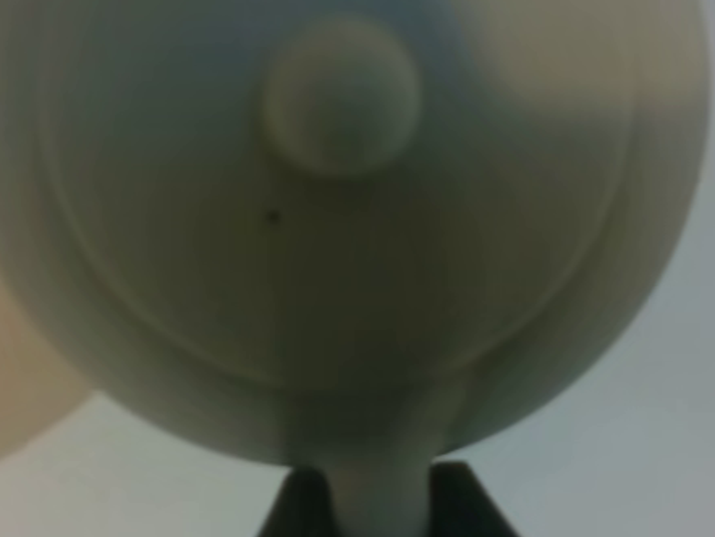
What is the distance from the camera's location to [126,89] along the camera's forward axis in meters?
0.163

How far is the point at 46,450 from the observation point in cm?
27.8

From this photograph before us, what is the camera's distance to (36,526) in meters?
0.307

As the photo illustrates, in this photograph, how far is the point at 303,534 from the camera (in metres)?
0.097

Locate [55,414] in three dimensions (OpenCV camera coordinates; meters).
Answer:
(-0.083, 0.040, 0.268)

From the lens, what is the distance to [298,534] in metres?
0.097

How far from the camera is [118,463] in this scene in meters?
0.315

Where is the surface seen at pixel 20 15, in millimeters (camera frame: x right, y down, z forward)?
(-55, -42, 160)

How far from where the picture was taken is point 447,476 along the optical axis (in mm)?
112

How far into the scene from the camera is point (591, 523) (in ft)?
1.161

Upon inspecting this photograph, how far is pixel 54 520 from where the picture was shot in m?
0.311
